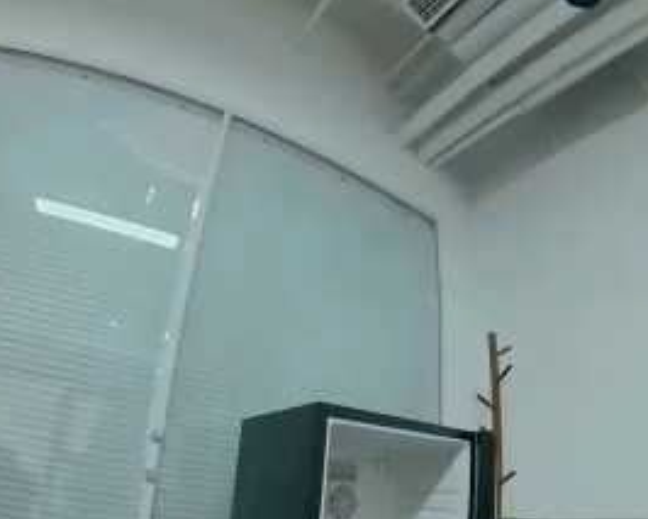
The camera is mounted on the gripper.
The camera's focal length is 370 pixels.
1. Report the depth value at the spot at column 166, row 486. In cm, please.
Approximately 74.9 centimeters.
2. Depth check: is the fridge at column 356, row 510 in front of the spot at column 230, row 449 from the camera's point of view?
Yes.
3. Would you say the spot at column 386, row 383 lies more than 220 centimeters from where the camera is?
No.
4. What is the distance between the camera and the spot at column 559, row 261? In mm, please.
Approximately 1504 millimeters.
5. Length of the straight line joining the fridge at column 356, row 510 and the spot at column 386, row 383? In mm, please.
Approximately 625 millimeters.
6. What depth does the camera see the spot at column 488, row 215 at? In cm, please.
Approximately 196.7 centimeters.
